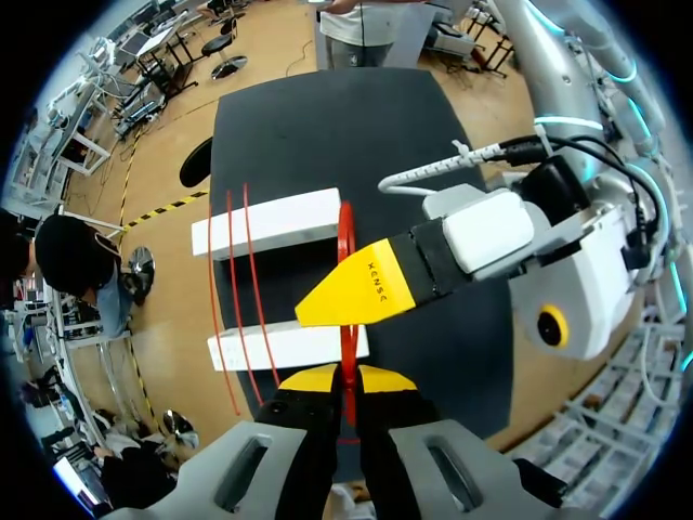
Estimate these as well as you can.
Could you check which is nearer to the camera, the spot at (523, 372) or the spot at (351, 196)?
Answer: The spot at (351, 196).
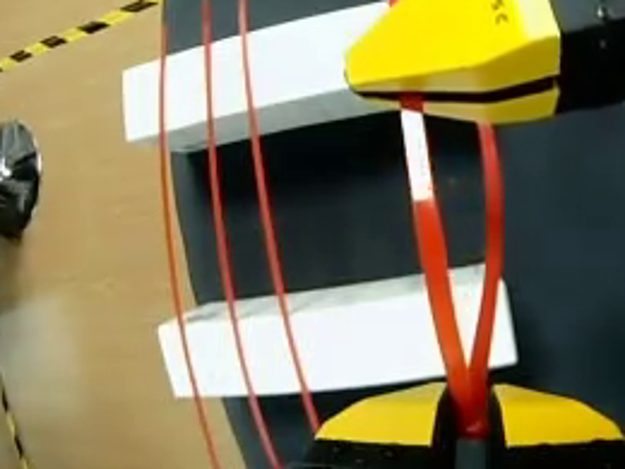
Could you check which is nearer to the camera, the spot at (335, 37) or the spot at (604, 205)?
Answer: The spot at (335, 37).
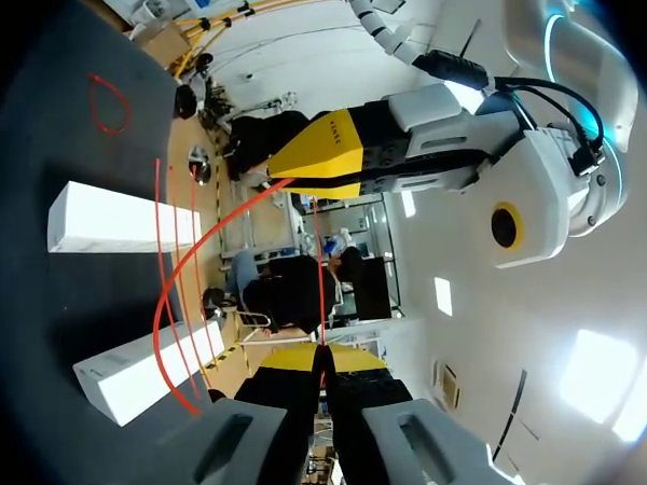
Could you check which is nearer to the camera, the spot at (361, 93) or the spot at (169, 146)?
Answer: The spot at (169, 146).
